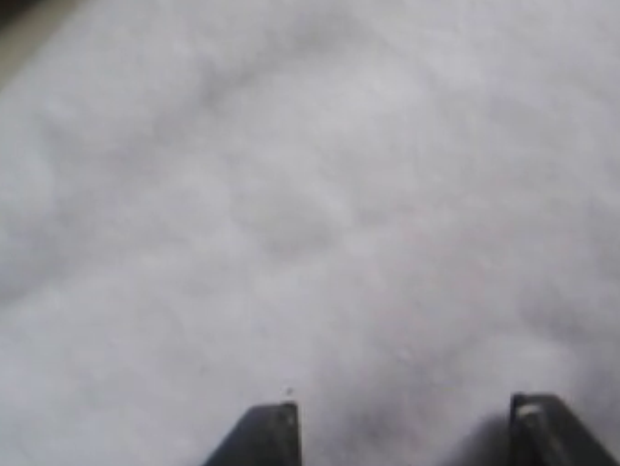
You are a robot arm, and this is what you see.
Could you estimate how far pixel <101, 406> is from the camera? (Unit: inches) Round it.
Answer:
5 in
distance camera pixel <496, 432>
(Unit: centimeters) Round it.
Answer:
12 cm
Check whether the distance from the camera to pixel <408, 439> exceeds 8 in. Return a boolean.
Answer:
false
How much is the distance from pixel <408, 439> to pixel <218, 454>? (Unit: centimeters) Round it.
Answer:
3 cm
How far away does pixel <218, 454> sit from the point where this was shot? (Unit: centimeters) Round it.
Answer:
10 cm
